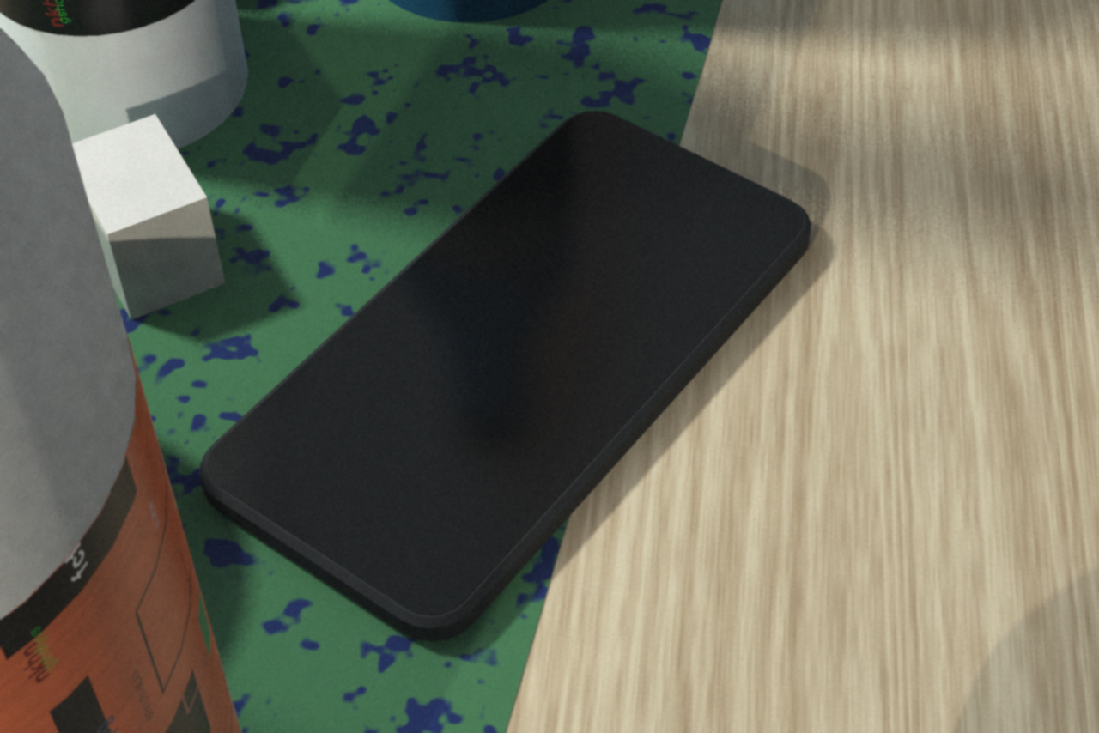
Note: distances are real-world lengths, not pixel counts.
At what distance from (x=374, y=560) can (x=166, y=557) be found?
14.2 cm

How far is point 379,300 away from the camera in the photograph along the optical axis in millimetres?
413

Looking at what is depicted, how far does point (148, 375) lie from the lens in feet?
1.346

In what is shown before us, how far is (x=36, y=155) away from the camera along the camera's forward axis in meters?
0.179

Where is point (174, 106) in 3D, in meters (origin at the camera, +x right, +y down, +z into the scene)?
(-0.093, -0.065, 0.449)

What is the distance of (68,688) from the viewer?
0.684 feet

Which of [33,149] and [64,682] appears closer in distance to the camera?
[33,149]

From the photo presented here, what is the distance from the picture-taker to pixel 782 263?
421mm

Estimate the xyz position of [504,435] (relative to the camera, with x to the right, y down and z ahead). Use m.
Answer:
(-0.010, 0.015, 0.387)

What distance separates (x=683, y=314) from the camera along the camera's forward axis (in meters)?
0.410

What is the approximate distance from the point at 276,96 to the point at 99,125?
48 mm

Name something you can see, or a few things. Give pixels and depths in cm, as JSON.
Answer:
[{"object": "block", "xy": [148, 216], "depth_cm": 40.3}]

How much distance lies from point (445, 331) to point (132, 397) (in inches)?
7.83

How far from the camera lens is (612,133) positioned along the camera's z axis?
44.9cm

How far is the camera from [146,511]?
0.216 meters

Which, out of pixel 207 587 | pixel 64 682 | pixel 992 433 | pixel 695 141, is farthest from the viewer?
pixel 695 141

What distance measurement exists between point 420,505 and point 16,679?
0.587ft

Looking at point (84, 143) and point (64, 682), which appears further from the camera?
point (84, 143)
